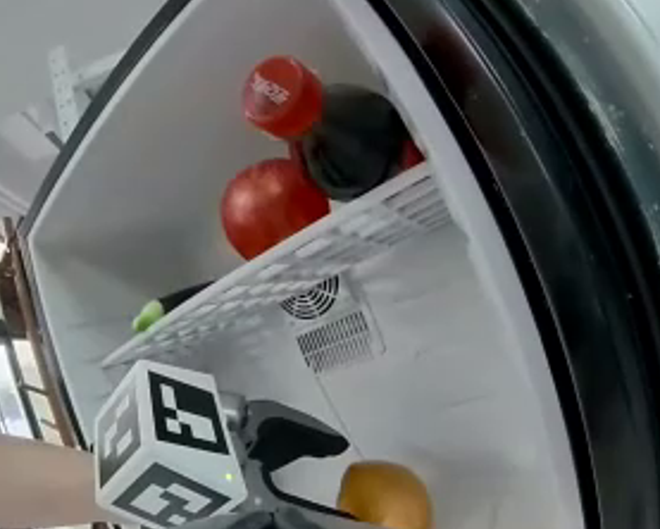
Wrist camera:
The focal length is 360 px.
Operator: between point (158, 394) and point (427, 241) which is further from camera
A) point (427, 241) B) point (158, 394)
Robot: A
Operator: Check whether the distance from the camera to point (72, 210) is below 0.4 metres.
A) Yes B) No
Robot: A
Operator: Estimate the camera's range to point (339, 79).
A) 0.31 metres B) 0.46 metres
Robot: A
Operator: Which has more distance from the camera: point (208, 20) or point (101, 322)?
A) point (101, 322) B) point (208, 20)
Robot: A
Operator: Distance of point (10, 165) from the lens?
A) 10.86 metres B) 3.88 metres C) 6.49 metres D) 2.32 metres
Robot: B
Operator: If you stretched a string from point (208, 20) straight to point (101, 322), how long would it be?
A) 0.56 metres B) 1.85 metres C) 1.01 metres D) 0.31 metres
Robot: D
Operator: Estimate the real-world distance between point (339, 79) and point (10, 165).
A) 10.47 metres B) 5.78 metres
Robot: B
